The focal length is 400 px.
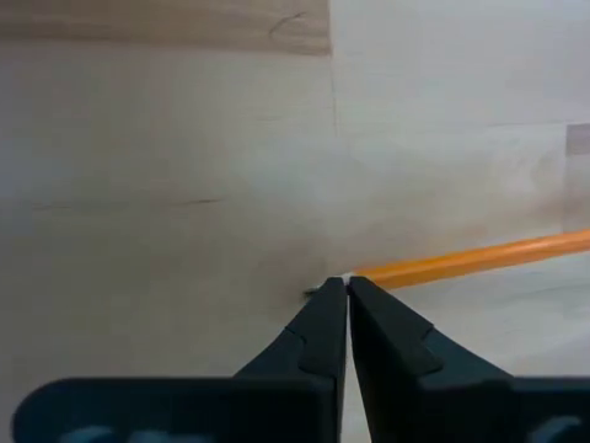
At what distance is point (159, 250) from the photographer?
9.8cm

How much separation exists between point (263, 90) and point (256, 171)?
0.068 ft

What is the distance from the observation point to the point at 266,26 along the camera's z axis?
100 mm

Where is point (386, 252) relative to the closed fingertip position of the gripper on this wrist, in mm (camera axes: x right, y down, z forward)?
(14, -10, 13)

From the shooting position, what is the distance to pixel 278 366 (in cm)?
6.1

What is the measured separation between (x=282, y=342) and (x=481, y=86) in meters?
0.107

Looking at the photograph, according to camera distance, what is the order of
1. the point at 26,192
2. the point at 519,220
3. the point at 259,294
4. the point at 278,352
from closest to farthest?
the point at 278,352
the point at 26,192
the point at 259,294
the point at 519,220

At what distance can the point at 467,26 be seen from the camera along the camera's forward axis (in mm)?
121

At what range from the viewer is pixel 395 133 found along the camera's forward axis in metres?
0.117

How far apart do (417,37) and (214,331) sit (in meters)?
0.102

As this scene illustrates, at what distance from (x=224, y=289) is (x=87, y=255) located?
33mm

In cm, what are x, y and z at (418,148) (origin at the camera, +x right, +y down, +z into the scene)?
(3.8, -2.2, 12.1)

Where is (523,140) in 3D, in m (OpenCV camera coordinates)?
(0.080, -0.028, 0.136)

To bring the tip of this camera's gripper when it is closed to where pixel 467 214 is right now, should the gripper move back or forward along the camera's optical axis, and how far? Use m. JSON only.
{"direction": "forward", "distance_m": 0.023}

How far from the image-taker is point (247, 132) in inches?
4.01

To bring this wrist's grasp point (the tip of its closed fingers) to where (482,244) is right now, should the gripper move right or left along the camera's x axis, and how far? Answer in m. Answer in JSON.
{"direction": "right", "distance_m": 0.051}

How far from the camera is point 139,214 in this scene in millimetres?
95

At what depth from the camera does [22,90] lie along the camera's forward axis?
84 millimetres

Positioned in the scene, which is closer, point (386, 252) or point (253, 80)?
point (253, 80)

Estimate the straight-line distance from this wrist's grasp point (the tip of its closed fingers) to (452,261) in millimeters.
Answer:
45

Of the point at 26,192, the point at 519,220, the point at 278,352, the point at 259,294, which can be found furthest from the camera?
the point at 519,220

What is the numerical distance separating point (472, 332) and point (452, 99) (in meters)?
0.081

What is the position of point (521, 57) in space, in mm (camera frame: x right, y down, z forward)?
(77, -56, 131)

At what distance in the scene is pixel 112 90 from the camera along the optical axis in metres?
0.090

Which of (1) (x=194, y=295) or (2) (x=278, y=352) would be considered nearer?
(2) (x=278, y=352)

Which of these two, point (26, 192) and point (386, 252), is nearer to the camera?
point (26, 192)

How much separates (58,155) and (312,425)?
8.1 centimetres
